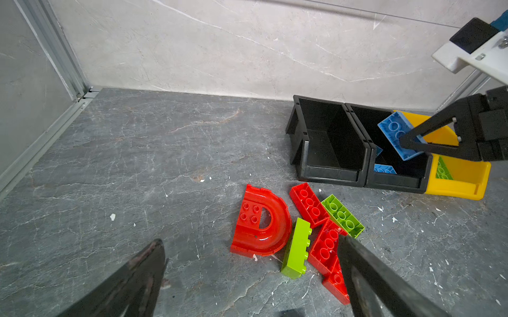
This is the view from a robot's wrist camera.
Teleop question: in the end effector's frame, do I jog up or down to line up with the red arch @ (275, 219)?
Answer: down
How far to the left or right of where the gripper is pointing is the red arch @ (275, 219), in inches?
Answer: 1.4 inches to the right
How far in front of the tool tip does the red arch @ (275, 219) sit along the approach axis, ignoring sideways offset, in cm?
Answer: 13.3 centimeters
